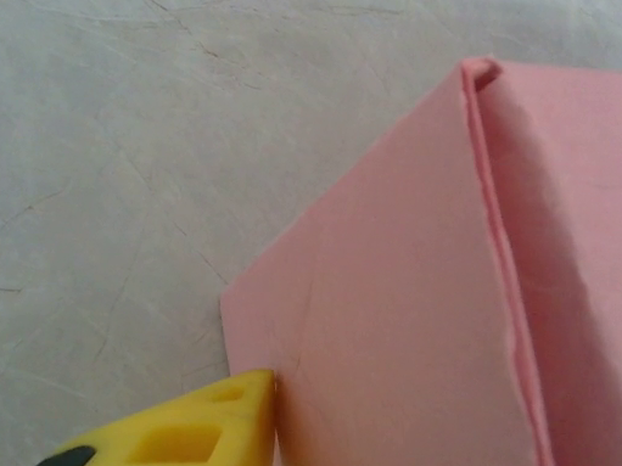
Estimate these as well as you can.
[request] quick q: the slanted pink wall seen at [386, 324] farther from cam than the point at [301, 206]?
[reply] no
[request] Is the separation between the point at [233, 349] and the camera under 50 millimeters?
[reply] no
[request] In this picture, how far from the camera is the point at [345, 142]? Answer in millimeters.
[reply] about 153 millimeters
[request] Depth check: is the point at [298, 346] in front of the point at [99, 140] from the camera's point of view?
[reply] yes
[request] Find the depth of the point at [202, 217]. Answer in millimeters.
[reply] about 130 millimeters
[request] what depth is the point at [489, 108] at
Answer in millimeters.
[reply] about 57 millimeters
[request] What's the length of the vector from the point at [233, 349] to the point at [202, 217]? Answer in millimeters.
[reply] about 36 millimeters
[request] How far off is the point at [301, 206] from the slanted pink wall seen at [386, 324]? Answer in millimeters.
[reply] about 80 millimeters
